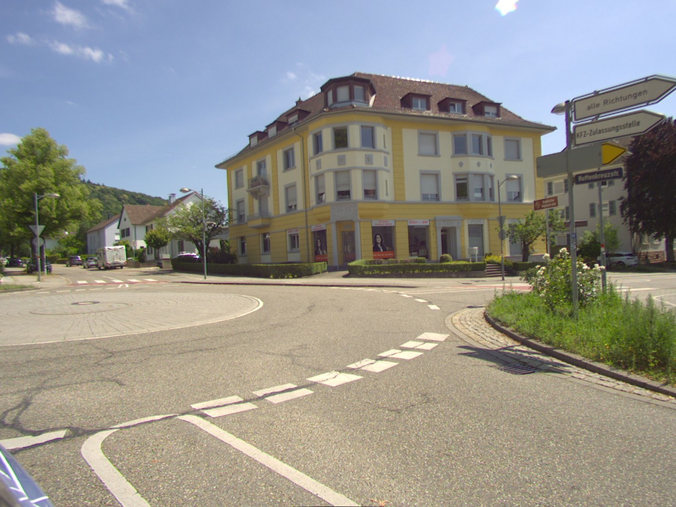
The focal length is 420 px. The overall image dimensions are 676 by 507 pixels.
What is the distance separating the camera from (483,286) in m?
18.9

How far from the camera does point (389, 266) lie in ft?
81.3

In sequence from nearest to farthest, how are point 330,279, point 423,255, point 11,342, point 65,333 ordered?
point 11,342, point 65,333, point 330,279, point 423,255

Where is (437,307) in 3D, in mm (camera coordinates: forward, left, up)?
(11306, -2681, -1417)

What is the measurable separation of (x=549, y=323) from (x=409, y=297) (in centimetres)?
717

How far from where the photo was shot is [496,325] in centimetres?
808

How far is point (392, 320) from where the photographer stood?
9.30 meters

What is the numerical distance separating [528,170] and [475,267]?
14.0 meters

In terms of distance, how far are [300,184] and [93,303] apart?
71.3 feet

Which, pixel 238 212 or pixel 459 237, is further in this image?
pixel 238 212

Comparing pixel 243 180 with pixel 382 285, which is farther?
pixel 243 180

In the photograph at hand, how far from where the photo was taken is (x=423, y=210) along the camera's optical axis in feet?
103

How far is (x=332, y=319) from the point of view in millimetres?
9756

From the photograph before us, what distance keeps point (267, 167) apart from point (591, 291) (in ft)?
107

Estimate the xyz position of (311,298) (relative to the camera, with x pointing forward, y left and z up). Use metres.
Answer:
(14.25, 0.88, -1.48)

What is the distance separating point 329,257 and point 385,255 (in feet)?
13.4

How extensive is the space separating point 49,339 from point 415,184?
88.2 ft

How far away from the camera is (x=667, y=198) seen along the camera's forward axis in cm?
3663

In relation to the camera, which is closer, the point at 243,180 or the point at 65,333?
the point at 65,333

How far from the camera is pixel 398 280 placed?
909 inches

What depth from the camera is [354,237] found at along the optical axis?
2994 cm

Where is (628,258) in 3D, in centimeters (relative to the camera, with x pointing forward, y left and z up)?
(3742, -2583, -46)

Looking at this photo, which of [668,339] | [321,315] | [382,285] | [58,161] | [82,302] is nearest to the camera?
[668,339]
